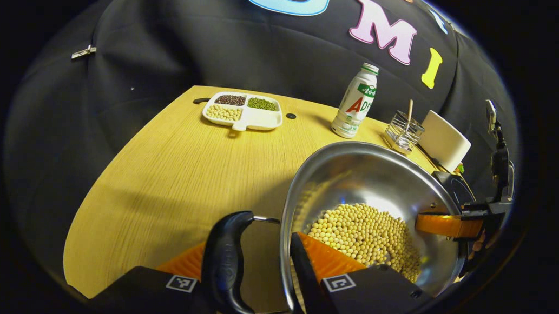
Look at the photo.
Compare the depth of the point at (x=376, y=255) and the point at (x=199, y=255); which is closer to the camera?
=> point at (x=199, y=255)
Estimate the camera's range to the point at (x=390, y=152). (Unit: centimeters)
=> 21.7
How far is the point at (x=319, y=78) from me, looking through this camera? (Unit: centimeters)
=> 57.1
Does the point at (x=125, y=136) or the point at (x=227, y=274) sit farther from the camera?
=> point at (x=125, y=136)
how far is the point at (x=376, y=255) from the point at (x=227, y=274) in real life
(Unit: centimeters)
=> 18.5
